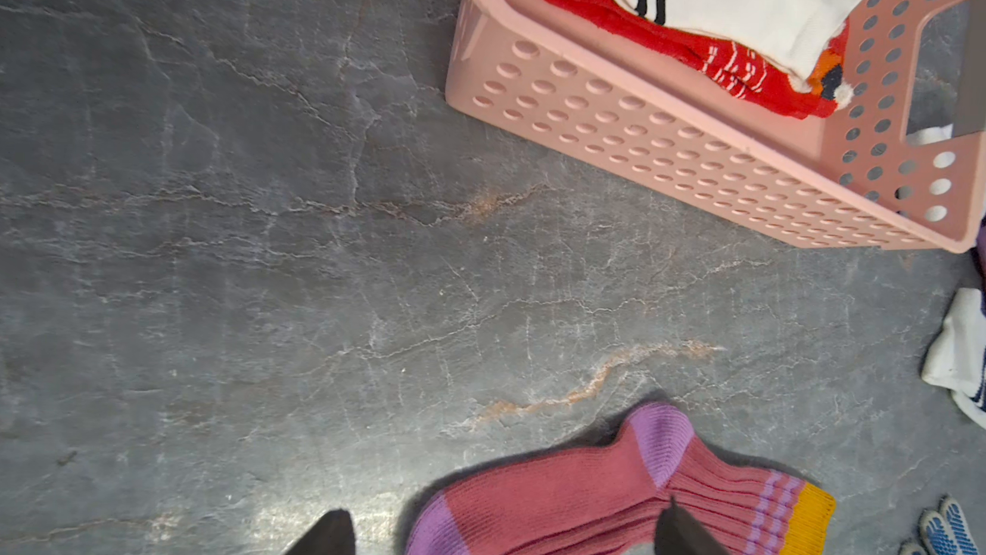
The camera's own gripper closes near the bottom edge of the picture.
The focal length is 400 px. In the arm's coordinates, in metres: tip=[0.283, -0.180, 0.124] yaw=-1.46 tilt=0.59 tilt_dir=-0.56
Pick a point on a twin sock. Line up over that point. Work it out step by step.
Twin sock: pixel (529, 523)
Going straight down, the gripper lands at: (409, 412)
Error right in the picture ≈ 0.063 m
Error up in the picture ≈ -0.061 m
Picture right, in the arm's axes = (cos(yaw), sin(yaw)) = (cos(-1.46), sin(-1.46)) = (0.111, -0.994)
Picture up, in the arm's axes = (-sin(yaw), cos(yaw)) = (0.994, 0.111)
Move = error right × picture right + error up × picture up = 0.063 × (0.111, -0.994) + (-0.061) × (0.994, 0.111) = (-0.054, -0.069) m
New position = tip + move = (0.283, -0.180) + (-0.054, -0.069) = (0.229, -0.249) m
Distance to move = √((-0.054)² + (-0.069)²) = 0.088 m
Lined up before moving (within 0.02 m)? 0.088 ≥ 0.02, so no
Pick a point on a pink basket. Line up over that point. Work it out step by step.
Pink basket: pixel (823, 183)
Going straight down, the gripper lands at: (409, 412)
Error right in the picture ≈ 0.161 m
Error up in the picture ≈ 0.099 m
Picture right, in the arm's axes = (cos(yaw), sin(yaw)) = (cos(-1.46), sin(-1.46)) = (0.111, -0.994)
Picture up, in the arm's axes = (-sin(yaw), cos(yaw)) = (0.994, 0.111)
Move = error right × picture right + error up × picture up = 0.161 × (0.111, -0.994) + 0.099 × (0.994, 0.111) = (0.116, -0.149) m
New position = tip + move = (0.283, -0.180) + (0.116, -0.149) = (0.399, -0.329) m
Distance to move = √(0.116² + (-0.149)²) = 0.189 m
Lined up before moving (within 0.02 m)? 0.189 ≥ 0.02, so no
